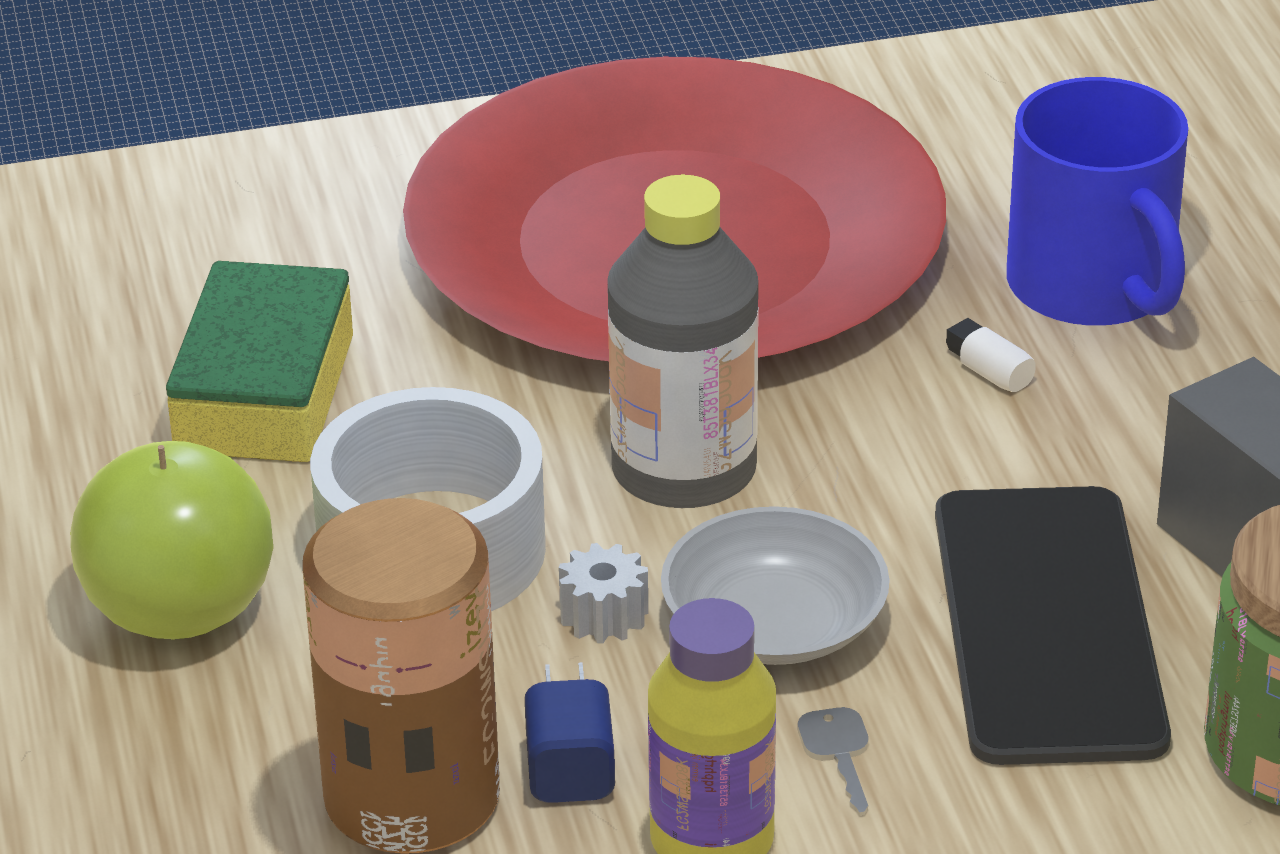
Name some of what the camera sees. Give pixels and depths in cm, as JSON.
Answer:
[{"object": "phone", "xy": [1049, 627], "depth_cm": 142.4}, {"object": "plug", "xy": [569, 740], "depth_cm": 134.2}]

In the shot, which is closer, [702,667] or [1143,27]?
[702,667]

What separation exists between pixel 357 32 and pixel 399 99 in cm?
11.3

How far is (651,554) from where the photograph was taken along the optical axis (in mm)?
1474

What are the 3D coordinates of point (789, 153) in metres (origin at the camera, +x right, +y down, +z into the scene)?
(0.069, -0.127, 1.689)

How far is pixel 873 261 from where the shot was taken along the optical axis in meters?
1.61

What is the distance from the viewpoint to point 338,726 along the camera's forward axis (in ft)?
4.29

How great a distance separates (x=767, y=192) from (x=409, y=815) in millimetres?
450

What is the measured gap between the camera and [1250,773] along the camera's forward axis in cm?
134.7

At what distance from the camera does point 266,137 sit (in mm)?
1719

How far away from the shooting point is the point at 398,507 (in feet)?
4.29

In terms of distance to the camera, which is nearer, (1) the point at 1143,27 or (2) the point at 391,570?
(2) the point at 391,570

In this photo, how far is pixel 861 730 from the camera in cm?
138.6

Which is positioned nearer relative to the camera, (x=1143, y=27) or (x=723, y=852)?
(x=723, y=852)

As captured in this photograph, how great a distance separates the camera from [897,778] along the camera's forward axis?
4.493 feet

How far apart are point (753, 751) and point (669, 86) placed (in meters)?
0.50

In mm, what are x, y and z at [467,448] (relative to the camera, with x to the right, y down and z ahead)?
(-71, 9, 1491)

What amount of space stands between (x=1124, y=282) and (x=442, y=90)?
1499 mm
